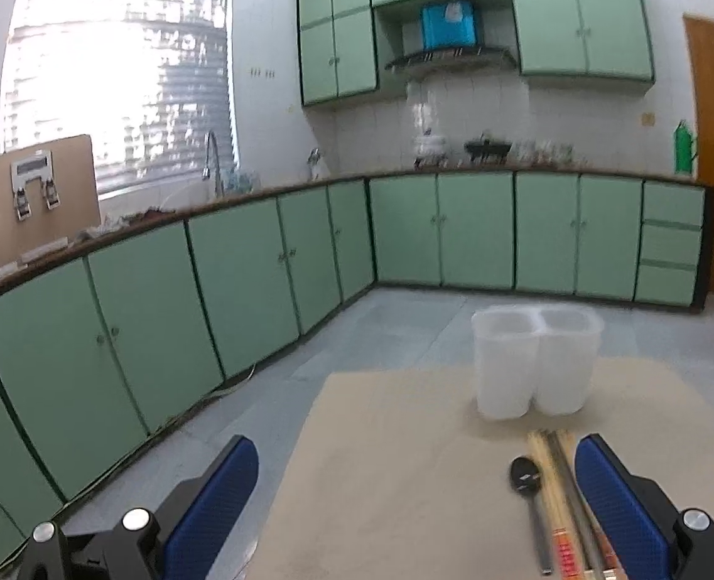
**Question:** distance camera the table at (416,550)
A. 0.5 ft
B. 0.3 ft
C. 0.9 ft
D. 0.2 ft
**Answer:** C.

**Question:** distance camera the black spoon at (532,503)
A. 0.9 ft
B. 1.7 ft
**Answer:** A.

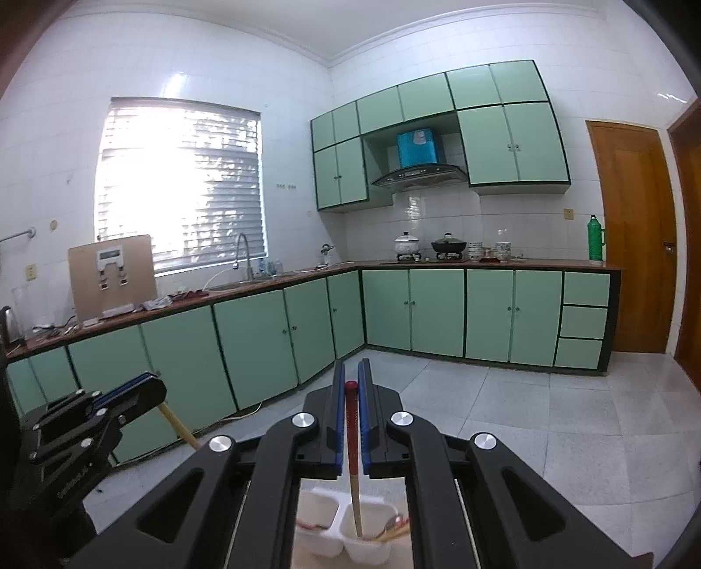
**Question:** distance camera the tiled floor at (547,416)
A. 6.5 ft
B. 3.6 ft
**Answer:** B.

**Question:** distance camera point (219,240)
A. 6.0 ft
B. 16.2 ft
C. 3.7 ft
D. 9.9 ft
**Answer:** A.

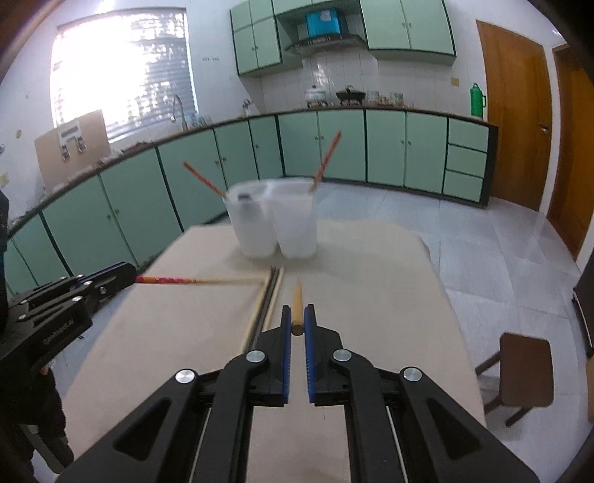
**Question:** distance camera point (153,81)
A. 4.2 ft
B. 2.0 ft
**Answer:** A.

**Question:** distance camera point (442,268)
A. 4.9 ft
B. 3.4 ft
**Answer:** B.

